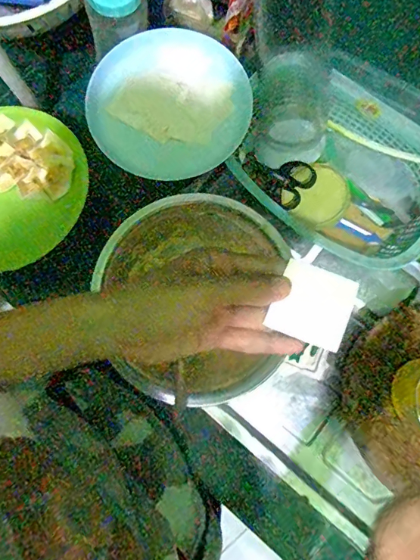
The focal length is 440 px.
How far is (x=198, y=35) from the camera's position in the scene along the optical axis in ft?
1.55

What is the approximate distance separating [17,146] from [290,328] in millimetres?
406

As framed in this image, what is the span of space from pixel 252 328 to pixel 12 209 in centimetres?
34.8

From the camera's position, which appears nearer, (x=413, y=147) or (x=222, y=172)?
(x=222, y=172)

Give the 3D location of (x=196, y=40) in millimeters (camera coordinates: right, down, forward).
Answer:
(-15, -274, 475)

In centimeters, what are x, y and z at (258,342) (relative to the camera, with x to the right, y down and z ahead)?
(3.3, 4.1, 30.9)

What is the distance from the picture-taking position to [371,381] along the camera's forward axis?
53.7 centimetres

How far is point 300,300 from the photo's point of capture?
30.4cm

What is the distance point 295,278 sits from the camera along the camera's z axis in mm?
307

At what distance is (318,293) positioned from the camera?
306mm

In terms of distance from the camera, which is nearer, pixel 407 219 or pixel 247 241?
pixel 247 241

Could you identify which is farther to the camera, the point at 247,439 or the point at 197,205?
the point at 247,439

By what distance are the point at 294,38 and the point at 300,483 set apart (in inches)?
20.07

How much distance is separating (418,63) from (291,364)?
1.277 ft

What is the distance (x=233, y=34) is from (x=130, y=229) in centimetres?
25.5

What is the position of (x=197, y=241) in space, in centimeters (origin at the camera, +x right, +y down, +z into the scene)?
(-1.3, -4.2, 47.4)

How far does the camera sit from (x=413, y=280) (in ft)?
1.88

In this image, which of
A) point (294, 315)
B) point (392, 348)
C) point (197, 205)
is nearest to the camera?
point (294, 315)

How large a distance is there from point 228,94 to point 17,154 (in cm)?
26.1

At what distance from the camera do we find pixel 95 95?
480 mm

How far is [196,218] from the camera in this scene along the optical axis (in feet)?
1.57

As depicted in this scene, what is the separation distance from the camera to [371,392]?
53.7 cm

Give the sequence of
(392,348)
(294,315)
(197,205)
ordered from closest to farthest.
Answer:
1. (294,315)
2. (197,205)
3. (392,348)
